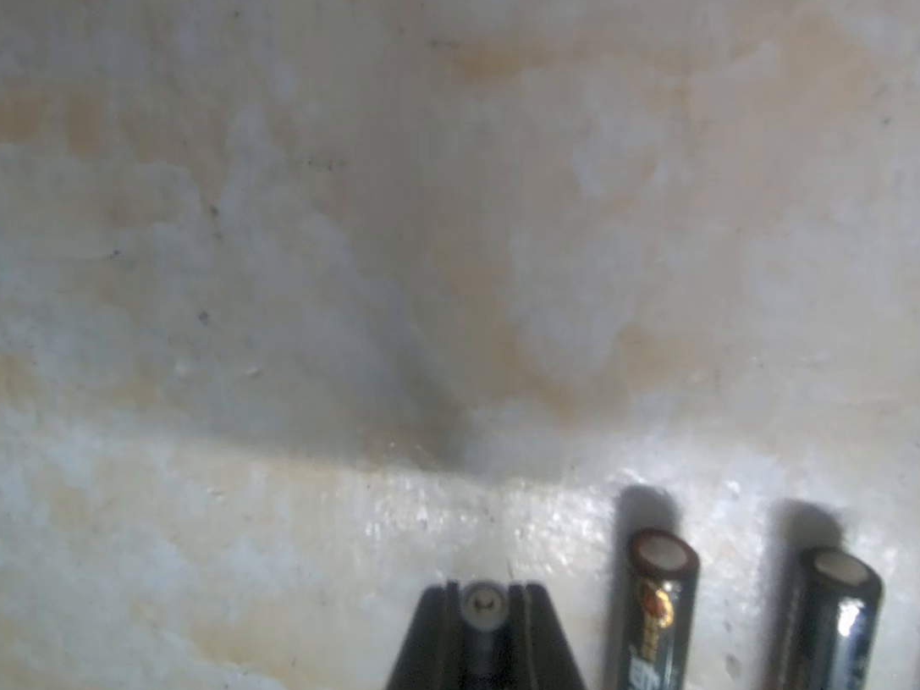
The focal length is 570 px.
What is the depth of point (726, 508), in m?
0.114
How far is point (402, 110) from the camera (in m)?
0.103
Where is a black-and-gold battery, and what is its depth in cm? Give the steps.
Pixel: (663, 560)
Endpoints: (616, 659), (685, 666)
Span in pixels = sqrt((685 - 616)^2 + (666 - 659)^2) = 69 px
Real span ≈ 1.3 cm
Distance from the camera = focal length * real span / span in pixels = 570 * 1.3 / 69 = 10.7 cm
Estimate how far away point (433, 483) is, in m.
0.118
